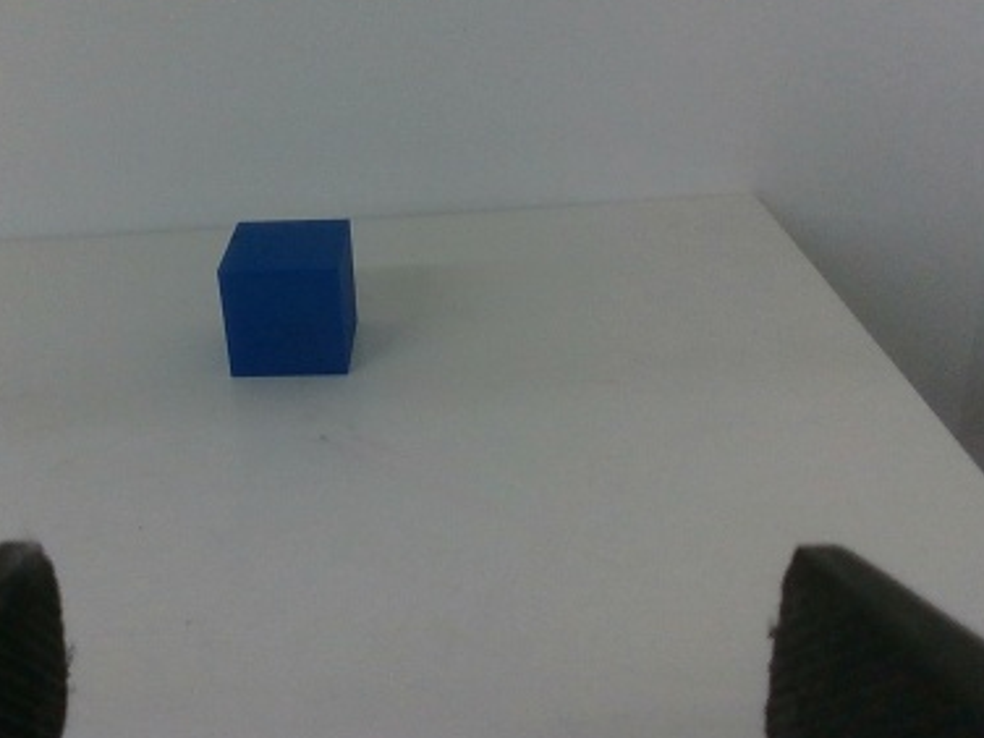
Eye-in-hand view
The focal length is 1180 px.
does the blue cube located at column 289, row 294 fall within 0.22 meters of gripper tips
Write 1 for yes and 0 for no. Answer: 0
